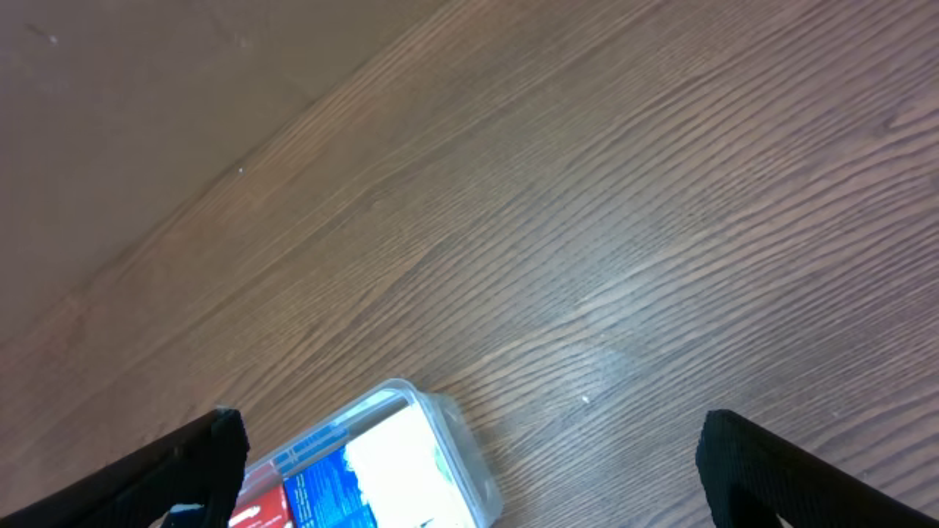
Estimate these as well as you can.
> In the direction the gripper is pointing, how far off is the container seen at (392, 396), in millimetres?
233 millimetres
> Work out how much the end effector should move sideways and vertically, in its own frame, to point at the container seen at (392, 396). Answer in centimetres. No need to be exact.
6 centimetres left, then 19 centimetres down
